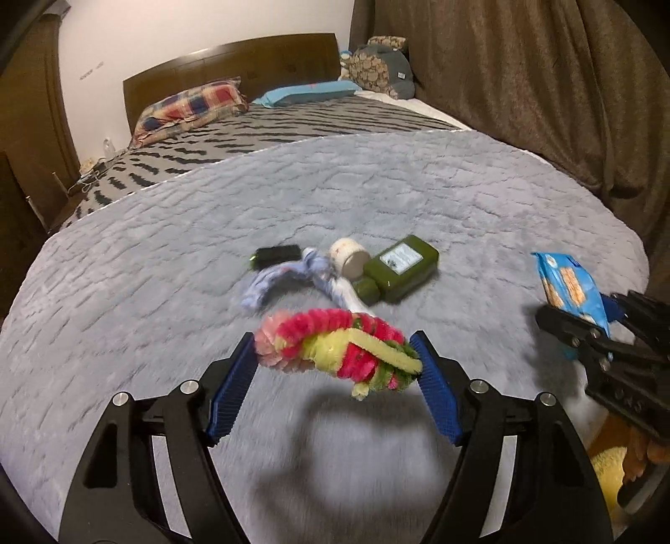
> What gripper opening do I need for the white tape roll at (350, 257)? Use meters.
roughly 0.037 m
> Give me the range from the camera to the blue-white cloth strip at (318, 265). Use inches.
roughly 8.3 in
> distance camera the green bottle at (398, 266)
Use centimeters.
roughly 21.1 cm
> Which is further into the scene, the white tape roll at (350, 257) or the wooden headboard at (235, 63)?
the wooden headboard
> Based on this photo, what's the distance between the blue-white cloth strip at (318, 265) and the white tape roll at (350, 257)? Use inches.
roughly 1.1 in
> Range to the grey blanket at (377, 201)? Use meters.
roughly 0.333 m
